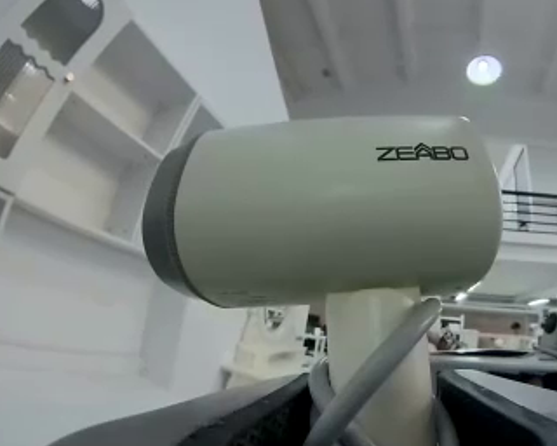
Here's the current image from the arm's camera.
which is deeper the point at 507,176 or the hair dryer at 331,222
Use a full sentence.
Comparing how far the point at 507,176 and the hair dryer at 331,222 are from the camera, the farther is the point at 507,176.
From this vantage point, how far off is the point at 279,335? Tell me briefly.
The point at 279,335 is at a depth of 203.7 centimeters.
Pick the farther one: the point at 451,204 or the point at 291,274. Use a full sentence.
Depth comparison of the point at 451,204 and the point at 291,274: the farther is the point at 291,274.
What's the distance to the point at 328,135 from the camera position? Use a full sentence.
The distance between the lens and the point at 328,135 is 9.7 centimeters.
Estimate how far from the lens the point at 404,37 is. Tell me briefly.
The point at 404,37 sits 365.8 centimeters from the camera.
